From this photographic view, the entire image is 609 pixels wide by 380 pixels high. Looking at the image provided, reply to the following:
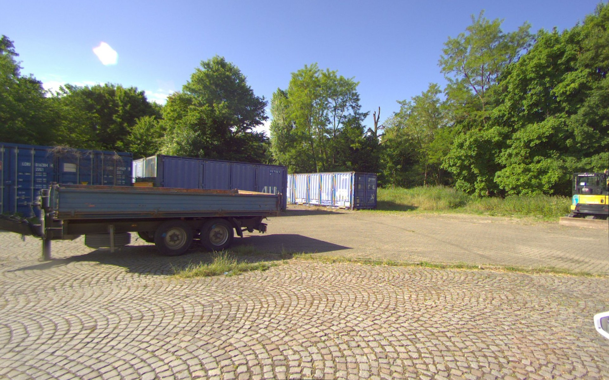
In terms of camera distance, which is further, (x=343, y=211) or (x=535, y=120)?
(x=535, y=120)

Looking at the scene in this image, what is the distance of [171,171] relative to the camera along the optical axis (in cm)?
1435

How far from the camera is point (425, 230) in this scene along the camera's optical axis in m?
11.4

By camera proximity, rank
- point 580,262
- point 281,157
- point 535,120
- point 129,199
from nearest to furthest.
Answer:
point 129,199, point 580,262, point 535,120, point 281,157

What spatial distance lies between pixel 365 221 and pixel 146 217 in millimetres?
8837

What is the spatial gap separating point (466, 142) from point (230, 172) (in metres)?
22.7

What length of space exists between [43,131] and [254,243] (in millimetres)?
32345

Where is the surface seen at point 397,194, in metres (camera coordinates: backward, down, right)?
(-25.35, 0.15, 7.38)

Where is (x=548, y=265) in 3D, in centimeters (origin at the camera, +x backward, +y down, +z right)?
(-651, 147, 505)

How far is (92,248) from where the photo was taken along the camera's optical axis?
678cm

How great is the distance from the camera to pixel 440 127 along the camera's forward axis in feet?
124

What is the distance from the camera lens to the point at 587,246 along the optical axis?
29.9 feet

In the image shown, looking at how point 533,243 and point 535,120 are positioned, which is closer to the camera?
point 533,243

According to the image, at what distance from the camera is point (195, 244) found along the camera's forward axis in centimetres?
771

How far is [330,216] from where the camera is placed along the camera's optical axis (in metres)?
15.0

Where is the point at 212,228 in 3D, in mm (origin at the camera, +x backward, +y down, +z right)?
(-7376, 818, -2214)

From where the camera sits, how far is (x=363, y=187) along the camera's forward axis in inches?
888

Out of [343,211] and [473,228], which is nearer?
[473,228]

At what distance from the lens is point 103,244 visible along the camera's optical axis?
600cm

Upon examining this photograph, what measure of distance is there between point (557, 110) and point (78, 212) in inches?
1237

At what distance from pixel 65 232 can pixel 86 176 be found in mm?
6989

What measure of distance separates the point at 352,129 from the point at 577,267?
30.6 m

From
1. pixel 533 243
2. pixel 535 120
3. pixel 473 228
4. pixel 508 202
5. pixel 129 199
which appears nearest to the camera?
pixel 129 199
